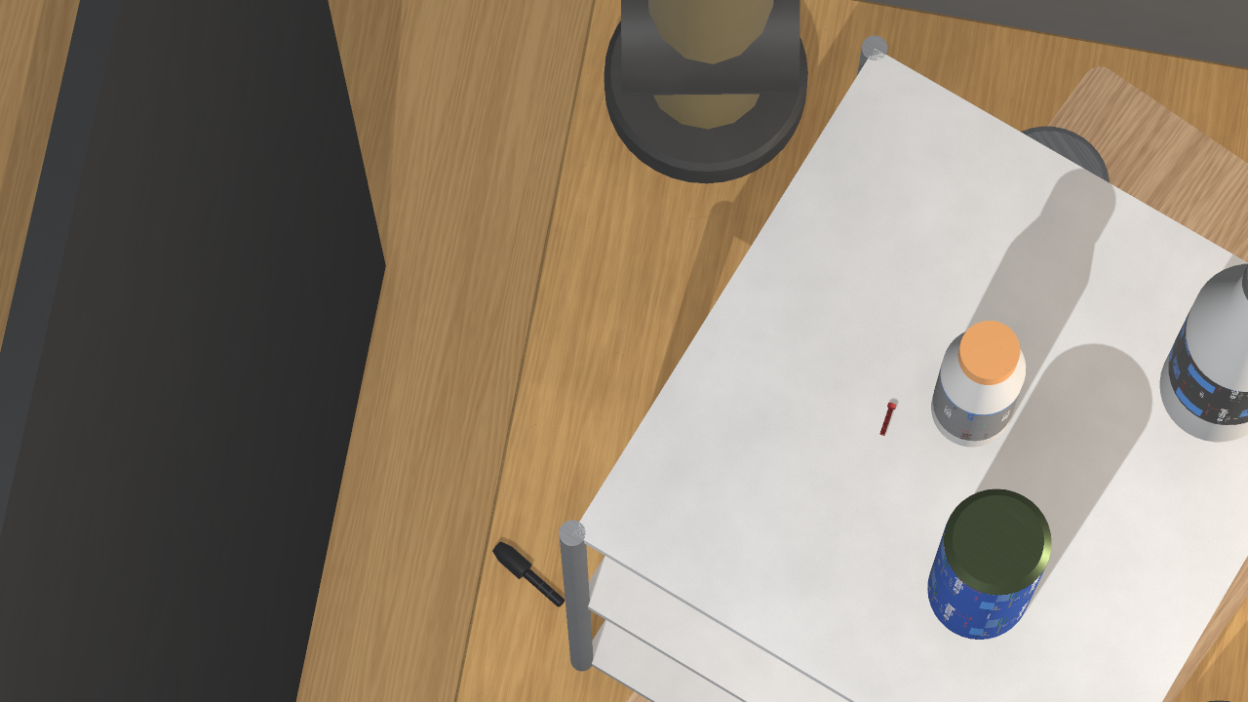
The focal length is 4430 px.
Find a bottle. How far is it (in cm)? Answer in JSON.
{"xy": [978, 384], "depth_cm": 221.3}
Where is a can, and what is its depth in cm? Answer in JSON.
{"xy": [989, 564], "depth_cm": 216.7}
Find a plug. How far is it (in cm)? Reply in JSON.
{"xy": [525, 570], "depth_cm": 269.1}
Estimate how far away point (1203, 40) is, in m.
3.451
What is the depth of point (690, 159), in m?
2.726
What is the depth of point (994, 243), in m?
2.344
